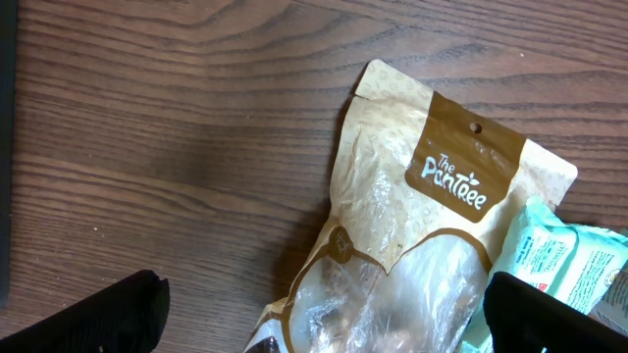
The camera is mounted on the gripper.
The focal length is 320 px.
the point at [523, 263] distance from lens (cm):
18.3
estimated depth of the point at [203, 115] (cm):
20.2
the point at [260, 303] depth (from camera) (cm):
22.6
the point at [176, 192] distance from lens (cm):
21.1
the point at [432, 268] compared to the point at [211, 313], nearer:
point at [432, 268]
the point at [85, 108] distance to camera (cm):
20.1
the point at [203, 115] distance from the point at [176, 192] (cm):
5.5
